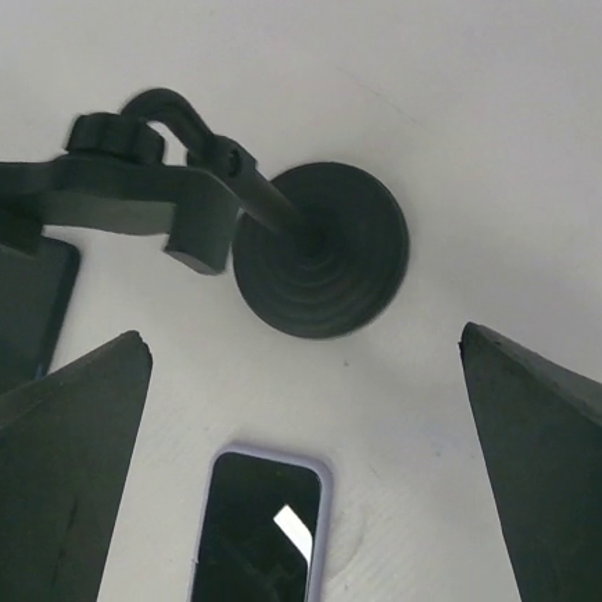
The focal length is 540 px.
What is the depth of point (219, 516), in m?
0.320
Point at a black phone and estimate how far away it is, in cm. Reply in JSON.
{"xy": [9, 325], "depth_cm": 39.3}
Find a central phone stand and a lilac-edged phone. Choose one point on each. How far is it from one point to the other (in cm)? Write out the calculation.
Central phone stand: at (322, 248), depth: about 32.9 cm
Lilac-edged phone: at (265, 526), depth: about 31.1 cm
Offset across the image: about 16.4 cm
Depth offset = 32.9 - 31.1 = 1.8 cm
Straight-line distance = sqrt(offset across the image^2 + depth offset^2) = sqrt(16.4^2 + 1.8^2) = 16.5 cm
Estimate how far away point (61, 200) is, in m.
0.153
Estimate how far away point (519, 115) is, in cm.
32.5
